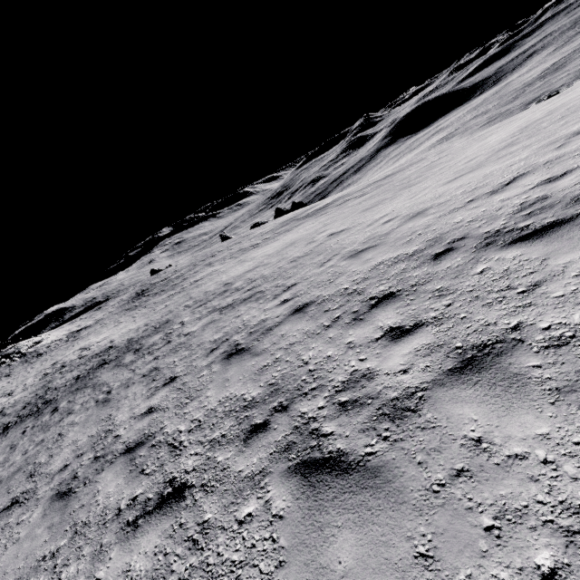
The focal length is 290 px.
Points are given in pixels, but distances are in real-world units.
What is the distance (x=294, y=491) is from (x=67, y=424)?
10.0 m

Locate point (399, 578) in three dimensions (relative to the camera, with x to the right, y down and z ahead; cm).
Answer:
(68, 180, 181)

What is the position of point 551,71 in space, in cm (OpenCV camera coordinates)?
(6350, -5316, 7044)

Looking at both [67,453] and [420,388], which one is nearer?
[420,388]

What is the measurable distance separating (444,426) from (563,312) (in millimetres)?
1546

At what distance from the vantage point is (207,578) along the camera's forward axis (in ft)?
8.44

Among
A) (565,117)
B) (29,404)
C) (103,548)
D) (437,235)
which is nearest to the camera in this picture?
(103,548)

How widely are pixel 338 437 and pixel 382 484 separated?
0.72m

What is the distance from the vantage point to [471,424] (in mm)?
2309

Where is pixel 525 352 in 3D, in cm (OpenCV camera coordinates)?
(206, 55, 254)

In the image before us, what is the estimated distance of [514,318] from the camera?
9.63 feet

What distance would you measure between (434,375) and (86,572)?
4.68m

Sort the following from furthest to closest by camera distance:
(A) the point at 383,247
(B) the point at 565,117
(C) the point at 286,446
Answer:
(B) the point at 565,117, (A) the point at 383,247, (C) the point at 286,446

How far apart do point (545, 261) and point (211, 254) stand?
34249 mm

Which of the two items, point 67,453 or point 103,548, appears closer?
point 103,548

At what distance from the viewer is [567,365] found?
223cm

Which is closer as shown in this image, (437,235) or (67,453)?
(437,235)

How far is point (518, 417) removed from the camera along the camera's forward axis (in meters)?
2.15

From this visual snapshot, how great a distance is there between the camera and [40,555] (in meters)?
4.28

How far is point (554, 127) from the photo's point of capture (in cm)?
769

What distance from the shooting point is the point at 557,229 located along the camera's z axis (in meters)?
3.72

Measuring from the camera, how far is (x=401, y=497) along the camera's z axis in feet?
7.16

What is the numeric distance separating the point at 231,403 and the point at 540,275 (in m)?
4.61
